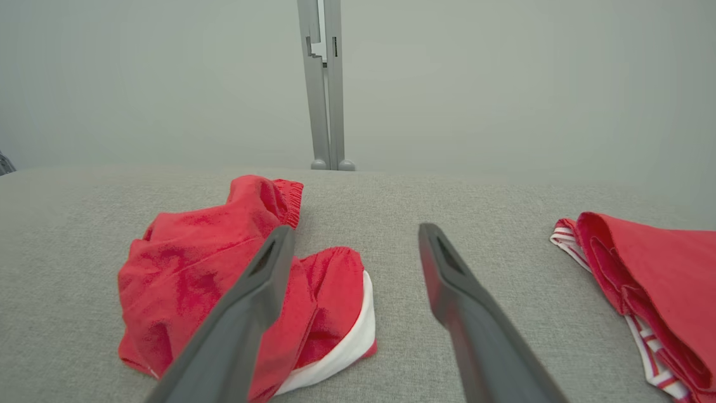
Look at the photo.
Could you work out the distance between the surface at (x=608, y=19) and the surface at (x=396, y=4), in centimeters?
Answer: 36.4 cm
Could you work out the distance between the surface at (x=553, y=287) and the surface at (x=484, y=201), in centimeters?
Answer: 13.2 cm
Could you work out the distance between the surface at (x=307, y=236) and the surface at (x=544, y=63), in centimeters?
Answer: 56.4 cm
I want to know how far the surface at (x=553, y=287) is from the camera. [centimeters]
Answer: 26.2 cm
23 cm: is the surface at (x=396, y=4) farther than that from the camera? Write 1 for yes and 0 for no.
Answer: 1
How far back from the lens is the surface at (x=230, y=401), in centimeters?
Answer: 6.0 cm
